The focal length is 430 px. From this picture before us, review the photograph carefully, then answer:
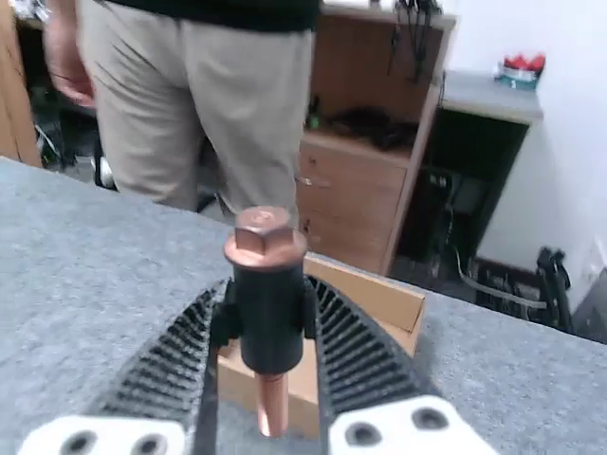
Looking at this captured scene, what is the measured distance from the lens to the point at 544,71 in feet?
4.044

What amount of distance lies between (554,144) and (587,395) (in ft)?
3.434

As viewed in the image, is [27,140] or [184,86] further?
[27,140]

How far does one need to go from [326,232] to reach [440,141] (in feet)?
1.871

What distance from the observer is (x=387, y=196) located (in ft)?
3.583

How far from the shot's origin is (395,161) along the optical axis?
1.042 metres

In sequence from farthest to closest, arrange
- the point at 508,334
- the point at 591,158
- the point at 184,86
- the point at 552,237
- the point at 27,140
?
the point at 27,140 > the point at 552,237 > the point at 591,158 > the point at 184,86 > the point at 508,334

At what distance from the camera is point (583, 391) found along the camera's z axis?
0.367m

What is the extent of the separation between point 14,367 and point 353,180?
87.5cm

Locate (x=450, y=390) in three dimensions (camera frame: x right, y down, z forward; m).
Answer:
(0.124, 0.137, 0.354)

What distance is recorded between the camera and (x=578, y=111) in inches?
45.31

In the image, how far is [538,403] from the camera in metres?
0.352

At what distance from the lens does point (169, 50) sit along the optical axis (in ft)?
1.878

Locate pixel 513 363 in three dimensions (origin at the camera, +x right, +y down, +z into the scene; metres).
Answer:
(0.192, 0.126, 0.386)

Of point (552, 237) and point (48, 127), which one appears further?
point (48, 127)

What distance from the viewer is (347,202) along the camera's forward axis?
113.5 centimetres

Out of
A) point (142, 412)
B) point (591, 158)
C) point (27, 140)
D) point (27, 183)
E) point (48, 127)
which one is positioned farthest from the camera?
point (48, 127)

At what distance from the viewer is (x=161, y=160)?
2.247ft

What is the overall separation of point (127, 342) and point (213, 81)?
0.361m

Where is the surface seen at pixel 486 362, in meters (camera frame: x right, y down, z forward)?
(0.166, 0.124, 0.383)

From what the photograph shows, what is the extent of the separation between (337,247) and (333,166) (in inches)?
9.48

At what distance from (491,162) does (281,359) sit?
4.843ft

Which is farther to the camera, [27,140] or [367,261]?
[27,140]
